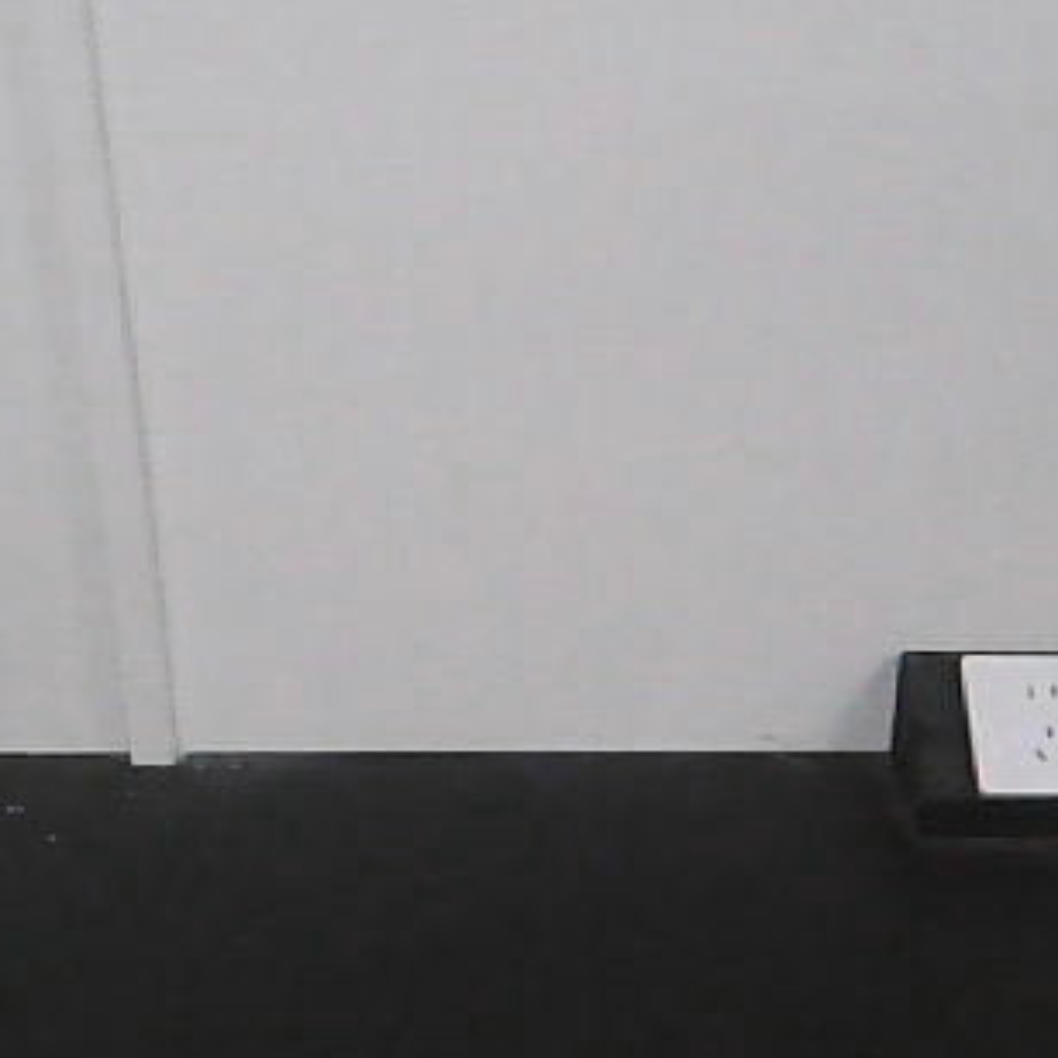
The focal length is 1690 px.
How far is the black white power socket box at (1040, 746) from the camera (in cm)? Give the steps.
Edges: (1040, 653), (1040, 839)
True span ≈ 10.6 cm
Span in pixels = 839 - 653 = 186 px
Distance from the camera = focal length × true span / span in pixels = 1690 × 10.6 / 186 = 96.3 cm
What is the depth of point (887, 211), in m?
0.873
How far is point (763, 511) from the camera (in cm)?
94.4
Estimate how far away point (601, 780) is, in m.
0.988
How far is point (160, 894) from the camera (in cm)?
89.2
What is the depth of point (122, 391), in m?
0.900
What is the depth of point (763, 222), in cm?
87.5
